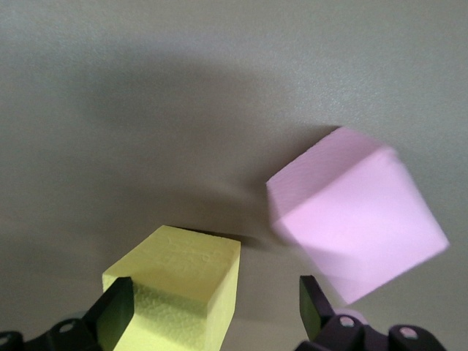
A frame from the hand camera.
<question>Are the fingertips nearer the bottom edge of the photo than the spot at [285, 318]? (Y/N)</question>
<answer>N</answer>
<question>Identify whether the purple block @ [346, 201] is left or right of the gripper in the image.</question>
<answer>right</answer>
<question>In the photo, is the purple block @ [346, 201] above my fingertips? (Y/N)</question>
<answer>Y</answer>
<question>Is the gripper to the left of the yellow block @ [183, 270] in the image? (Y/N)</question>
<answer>N</answer>
